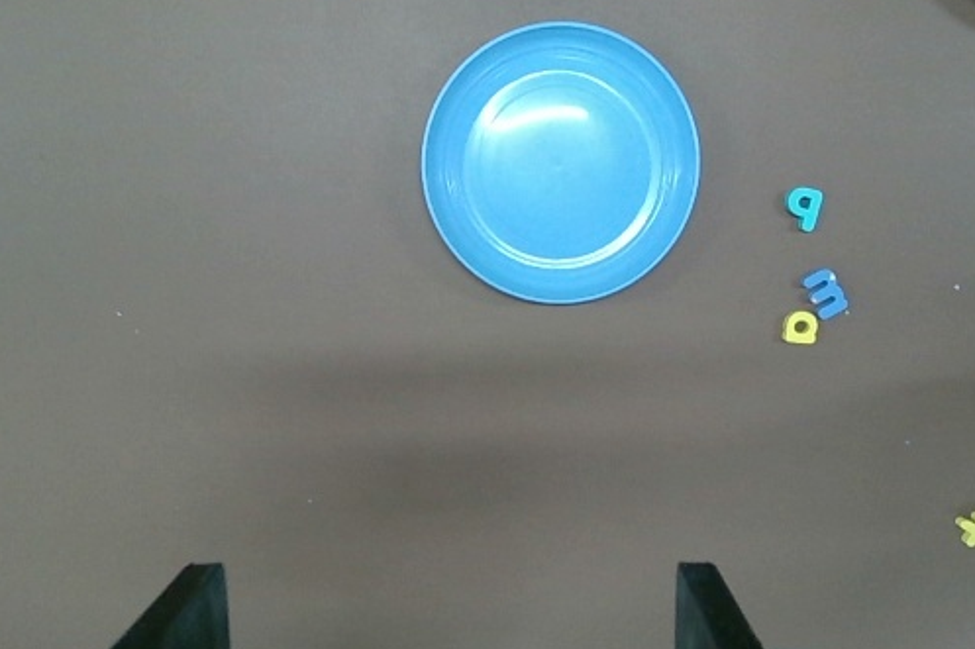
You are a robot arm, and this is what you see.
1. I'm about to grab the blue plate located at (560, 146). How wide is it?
19.7 centimeters.
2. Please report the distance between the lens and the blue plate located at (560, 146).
55.2 centimeters.
